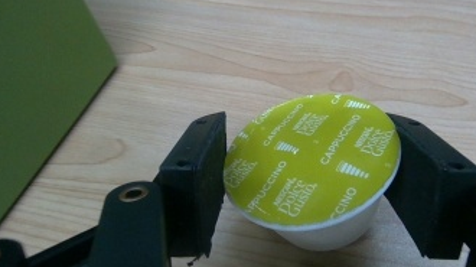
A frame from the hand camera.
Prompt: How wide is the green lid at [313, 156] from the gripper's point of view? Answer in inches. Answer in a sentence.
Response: In reality, the green lid at [313, 156] is 1.9 in wide.

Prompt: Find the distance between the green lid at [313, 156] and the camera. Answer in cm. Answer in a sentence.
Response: The range from the camera to the green lid at [313, 156] is 8.2 cm.

